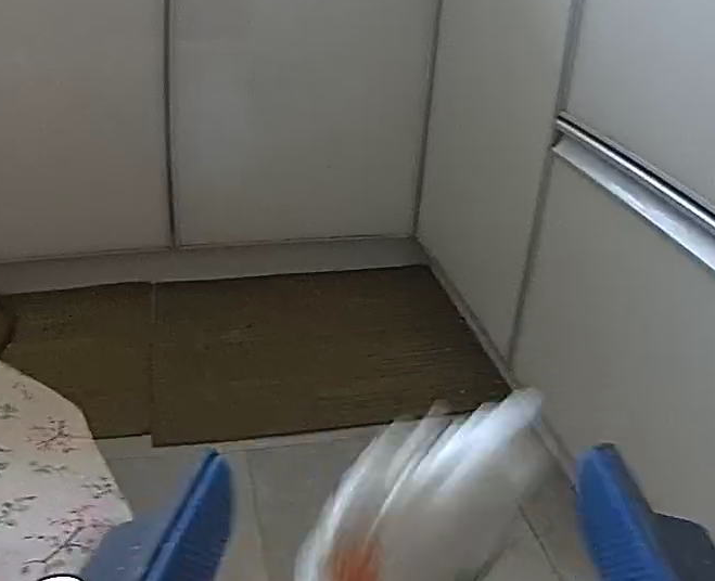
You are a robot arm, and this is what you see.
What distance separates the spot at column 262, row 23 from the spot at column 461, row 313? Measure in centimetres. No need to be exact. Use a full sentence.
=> The distance from the spot at column 262, row 23 to the spot at column 461, row 313 is 54 centimetres.
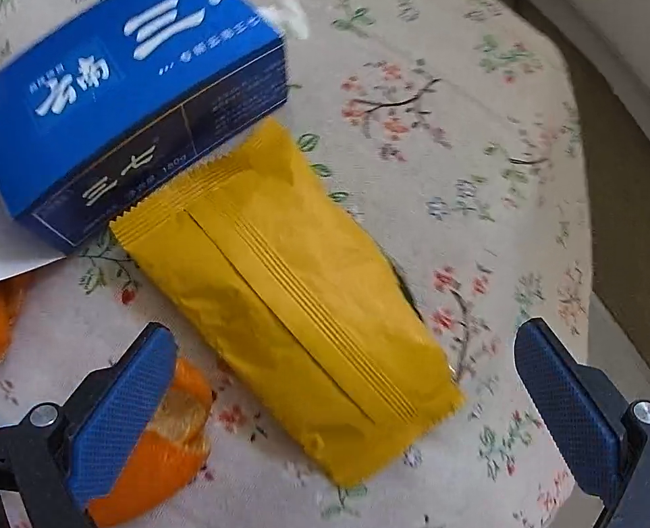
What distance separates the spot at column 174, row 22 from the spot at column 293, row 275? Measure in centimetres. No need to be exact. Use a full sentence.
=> The distance from the spot at column 174, row 22 to the spot at column 293, row 275 is 9 centimetres.
